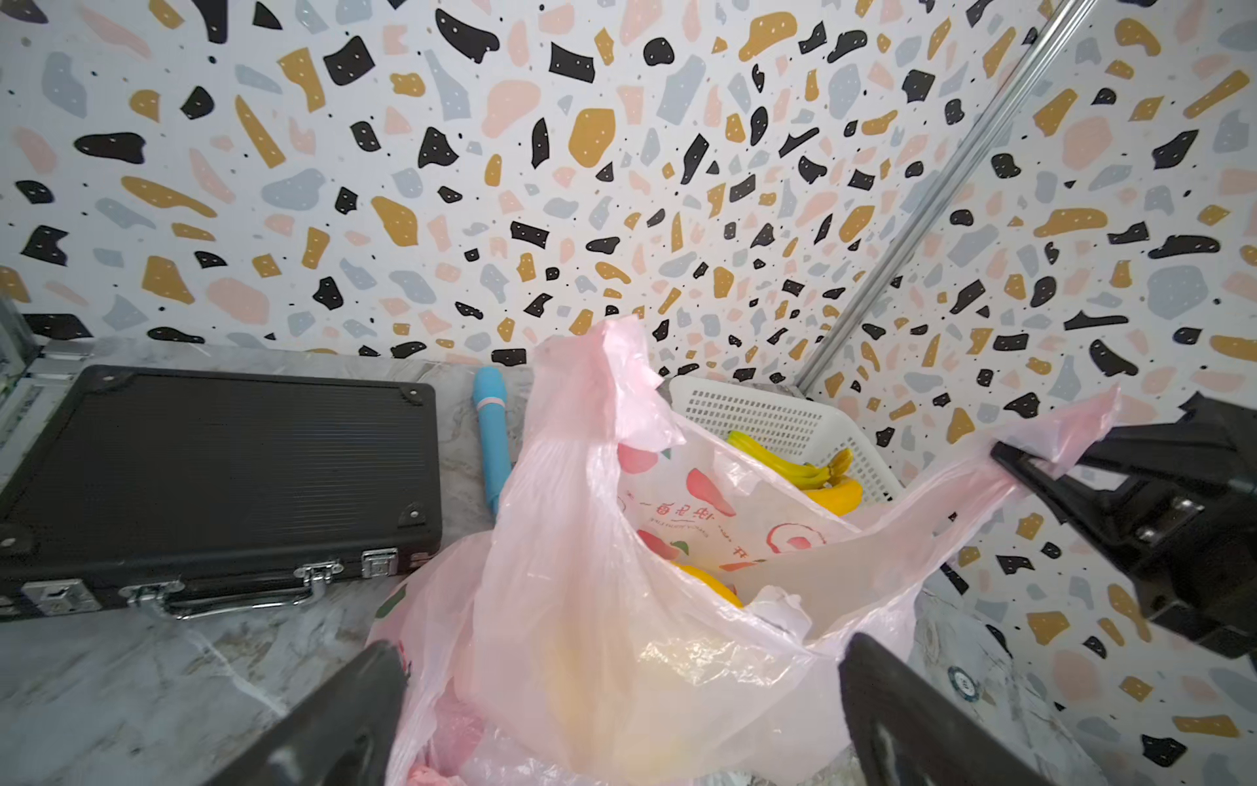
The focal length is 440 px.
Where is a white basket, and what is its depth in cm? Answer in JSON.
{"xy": [801, 430], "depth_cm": 74.2}
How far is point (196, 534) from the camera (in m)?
0.34
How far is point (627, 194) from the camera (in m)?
0.60
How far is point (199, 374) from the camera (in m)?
0.43
